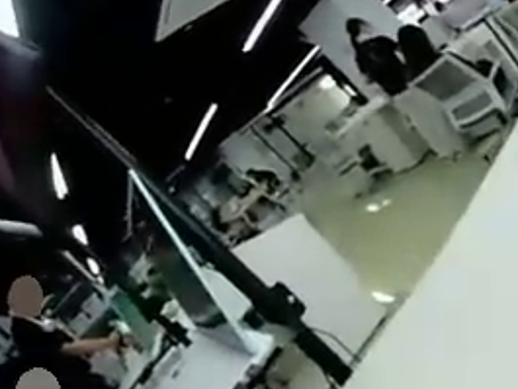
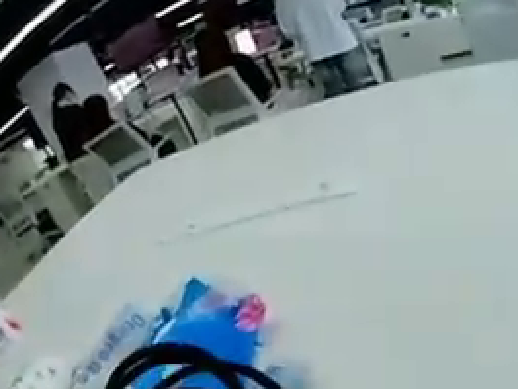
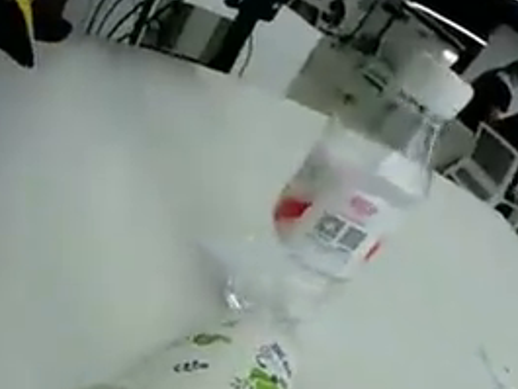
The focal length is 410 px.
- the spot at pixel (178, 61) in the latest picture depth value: 1.9ft
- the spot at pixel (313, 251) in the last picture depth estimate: 0.7ft
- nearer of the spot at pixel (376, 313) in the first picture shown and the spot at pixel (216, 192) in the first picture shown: the spot at pixel (376, 313) in the first picture shown
